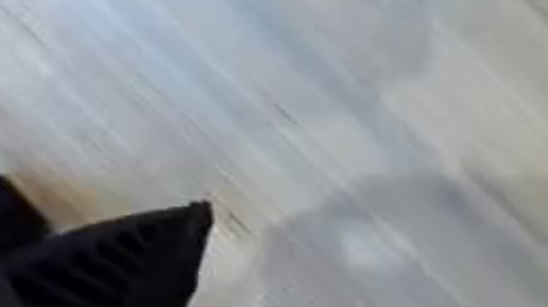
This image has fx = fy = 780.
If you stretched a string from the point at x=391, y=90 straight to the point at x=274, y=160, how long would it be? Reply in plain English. 77 mm or so.
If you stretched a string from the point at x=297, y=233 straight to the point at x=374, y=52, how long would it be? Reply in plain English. 110 mm or so.
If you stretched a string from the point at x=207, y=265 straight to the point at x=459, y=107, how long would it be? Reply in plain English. 167 mm or so.
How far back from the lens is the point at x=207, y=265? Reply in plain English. Maybe 448 mm.
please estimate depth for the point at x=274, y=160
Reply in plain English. 441 mm or so.
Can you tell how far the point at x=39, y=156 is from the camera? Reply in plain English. Approximately 459 mm.
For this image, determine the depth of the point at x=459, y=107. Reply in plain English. Depth: 426 mm.
